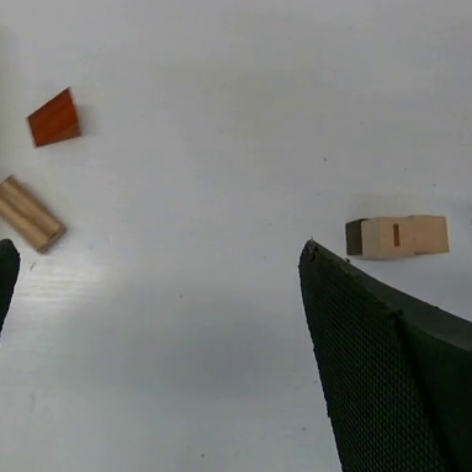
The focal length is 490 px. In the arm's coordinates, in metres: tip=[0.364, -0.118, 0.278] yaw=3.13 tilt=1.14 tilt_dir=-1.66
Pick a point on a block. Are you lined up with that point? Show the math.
Block: at (53, 123)
Where the gripper would land if lowered straight down: (118, 290)
Offset right in the image ≈ -0.060 m
Offset up in the image ≈ 0.135 m
Image right, in the arm's axes = (cos(yaw), sin(yaw)) = (cos(3.13), sin(3.13)) = (-1.000, 0.012)
Image up, in the arm's axes = (-sin(yaw), cos(yaw)) = (-0.012, -1.000)
Move = offset right · image right + offset up · image up = -0.060 · (-1.000, 0.012) + 0.135 · (-0.012, -1.000) = (0.058, -0.136) m
Target = tip + move = (0.364, -0.118) + (0.058, -0.136) = (0.422, -0.254) m
Length of the move = √(0.058² + (-0.136)²) = 0.148 m
Lined up (within 0.02 m)? 0.148 ≥ 0.02, so no
